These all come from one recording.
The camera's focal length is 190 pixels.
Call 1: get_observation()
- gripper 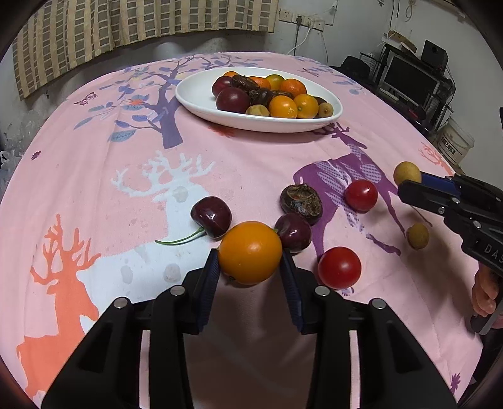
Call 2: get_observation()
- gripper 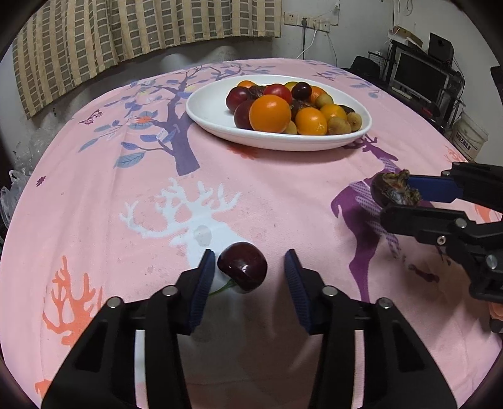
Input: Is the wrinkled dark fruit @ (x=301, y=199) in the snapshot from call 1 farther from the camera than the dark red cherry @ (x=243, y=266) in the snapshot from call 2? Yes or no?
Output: yes
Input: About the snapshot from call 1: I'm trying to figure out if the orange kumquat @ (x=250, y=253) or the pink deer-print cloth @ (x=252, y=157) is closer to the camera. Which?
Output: orange kumquat
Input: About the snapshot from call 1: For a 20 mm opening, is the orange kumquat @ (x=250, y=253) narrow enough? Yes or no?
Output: no
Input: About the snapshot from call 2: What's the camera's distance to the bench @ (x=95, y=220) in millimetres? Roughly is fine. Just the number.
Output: 138
